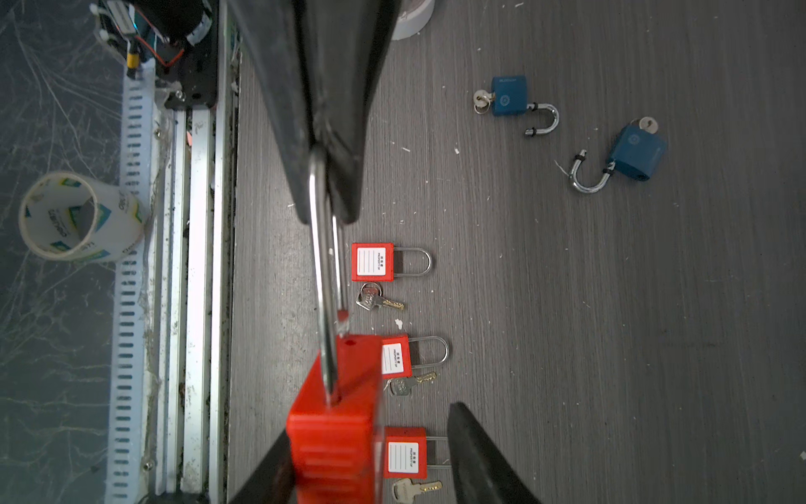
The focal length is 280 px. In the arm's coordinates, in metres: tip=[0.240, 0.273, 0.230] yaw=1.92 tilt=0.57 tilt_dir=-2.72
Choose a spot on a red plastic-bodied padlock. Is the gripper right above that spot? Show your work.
Red plastic-bodied padlock: pixel (373, 256)
Spot straight below the gripper: (383, 415)
Error right in the image ≈ -0.021 m
Error up in the image ≈ 0.068 m
Image right, in the arm's axes = (cos(yaw), sin(yaw)) = (cos(1.92), sin(1.92)) = (-0.342, 0.940)
Image up, in the arm's axes = (-sin(yaw), cos(yaw)) = (-0.940, -0.342)
Move = error right · image right + error up · image up = -0.021 · (-0.342, 0.940) + 0.068 · (-0.940, -0.342) = (-0.057, -0.043) m
Target = tip + move = (0.240, 0.273) + (-0.057, -0.043) = (0.183, 0.230) m
Length of the move = √((-0.057)² + (-0.043)²) = 0.071 m
Lined up (within 0.02 m)? 0.071 ≥ 0.02, so no
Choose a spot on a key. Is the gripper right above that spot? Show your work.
Key: pixel (401, 384)
Spot straight below the gripper: (383, 415)
Error right in the image ≈ 0.009 m
Error up in the image ≈ -0.061 m (measured parallel to the ground, though from here the point appears above the landing spot)
Image right, in the arm's axes = (cos(yaw), sin(yaw)) = (cos(1.92), sin(1.92)) = (-0.342, 0.940)
Image up, in the arm's axes = (-sin(yaw), cos(yaw)) = (-0.940, -0.342)
Move = error right · image right + error up · image up = 0.009 · (-0.342, 0.940) + (-0.061) · (-0.940, -0.342) = (0.054, 0.029) m
Target = tip + move = (0.240, 0.273) + (0.054, 0.029) = (0.294, 0.302) m
Length of the move = √(0.054² + 0.029²) = 0.061 m
Lined up (within 0.02 m)? 0.061 ≥ 0.02, so no
